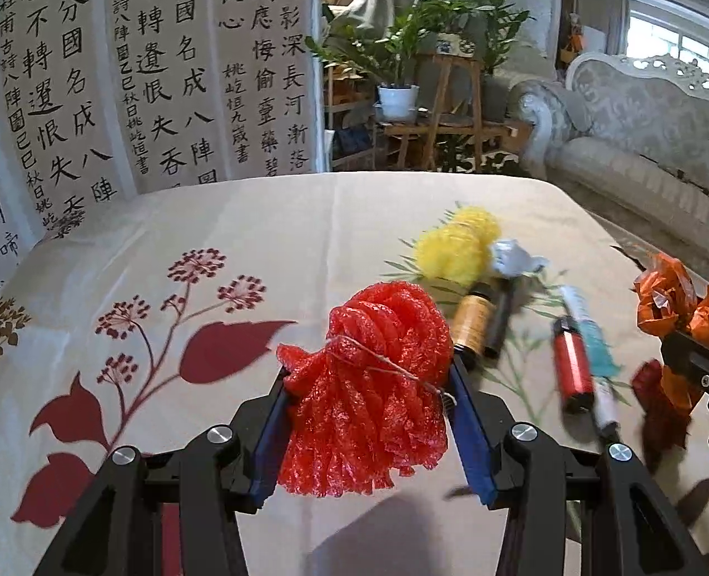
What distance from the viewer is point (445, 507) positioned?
138 millimetres

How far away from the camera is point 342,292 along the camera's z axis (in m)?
0.261

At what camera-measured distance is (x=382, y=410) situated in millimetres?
93

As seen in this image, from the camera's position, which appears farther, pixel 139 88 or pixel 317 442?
pixel 139 88

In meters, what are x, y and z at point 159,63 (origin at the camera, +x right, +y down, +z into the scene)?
(-0.498, -0.559, 0.614)

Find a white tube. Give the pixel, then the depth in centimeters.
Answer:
(589, 333), 20.0 centimeters

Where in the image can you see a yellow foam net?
[458,247]

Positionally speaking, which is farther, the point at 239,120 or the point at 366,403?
the point at 239,120

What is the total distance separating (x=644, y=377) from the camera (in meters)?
0.168

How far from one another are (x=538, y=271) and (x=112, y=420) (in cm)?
35.4

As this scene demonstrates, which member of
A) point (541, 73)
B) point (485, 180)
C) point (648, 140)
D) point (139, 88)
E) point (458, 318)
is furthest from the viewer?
point (541, 73)

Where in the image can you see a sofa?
(661, 149)

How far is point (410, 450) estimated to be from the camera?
8.8 centimetres

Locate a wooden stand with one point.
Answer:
(439, 101)

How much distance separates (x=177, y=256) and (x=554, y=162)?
1638mm

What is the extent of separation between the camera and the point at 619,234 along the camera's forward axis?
1.234 m

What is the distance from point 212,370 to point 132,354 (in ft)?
0.237

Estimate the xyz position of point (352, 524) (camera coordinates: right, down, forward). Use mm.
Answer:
(-2, 112, 134)

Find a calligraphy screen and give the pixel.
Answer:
(116, 77)

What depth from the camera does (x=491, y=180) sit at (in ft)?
1.410

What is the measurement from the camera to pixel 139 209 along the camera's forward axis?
390mm

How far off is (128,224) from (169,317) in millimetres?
213

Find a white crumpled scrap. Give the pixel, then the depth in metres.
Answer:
(516, 258), 0.246 metres
